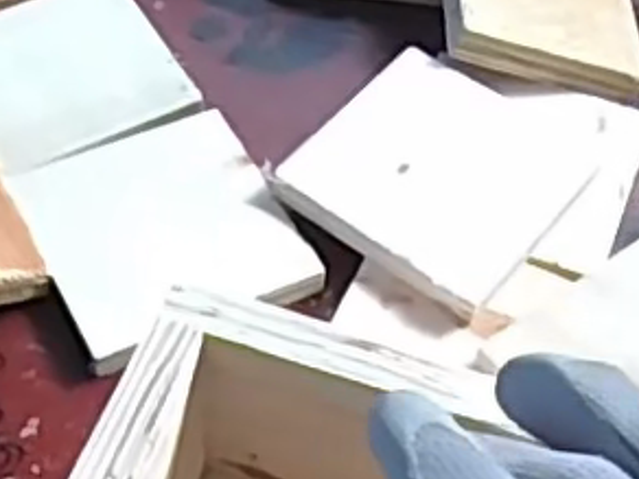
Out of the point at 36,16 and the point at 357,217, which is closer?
the point at 357,217

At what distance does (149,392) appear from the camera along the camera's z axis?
0.315 meters

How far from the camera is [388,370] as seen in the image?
0.325 metres

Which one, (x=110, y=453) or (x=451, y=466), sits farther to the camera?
(x=110, y=453)

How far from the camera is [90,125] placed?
48.0cm

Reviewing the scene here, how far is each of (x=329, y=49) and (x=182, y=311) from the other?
23.0cm

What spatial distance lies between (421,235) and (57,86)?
0.532ft

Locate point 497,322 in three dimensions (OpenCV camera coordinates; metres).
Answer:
(0.061, 0.029, 0.431)

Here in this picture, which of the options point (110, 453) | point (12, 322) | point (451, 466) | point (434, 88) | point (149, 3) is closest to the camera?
point (451, 466)

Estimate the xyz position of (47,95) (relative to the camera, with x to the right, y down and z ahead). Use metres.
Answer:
(-0.110, -0.058, 0.490)

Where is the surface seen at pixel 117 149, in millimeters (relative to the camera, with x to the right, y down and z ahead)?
(-78, -35, 472)

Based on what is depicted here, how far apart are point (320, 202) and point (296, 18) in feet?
0.419

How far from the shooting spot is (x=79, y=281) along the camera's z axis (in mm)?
435

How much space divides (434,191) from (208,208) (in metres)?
0.083

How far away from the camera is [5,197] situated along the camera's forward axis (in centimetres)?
44.8

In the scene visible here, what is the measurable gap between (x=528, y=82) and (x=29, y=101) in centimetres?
20.1

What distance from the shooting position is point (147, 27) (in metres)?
0.514

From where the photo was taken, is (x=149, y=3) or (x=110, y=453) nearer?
(x=110, y=453)

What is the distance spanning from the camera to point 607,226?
469 millimetres

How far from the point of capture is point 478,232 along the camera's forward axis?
45.3 centimetres

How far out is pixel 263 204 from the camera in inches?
18.03

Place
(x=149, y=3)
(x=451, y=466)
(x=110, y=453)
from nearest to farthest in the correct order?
1. (x=451, y=466)
2. (x=110, y=453)
3. (x=149, y=3)

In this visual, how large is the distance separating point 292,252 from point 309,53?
4.64 inches
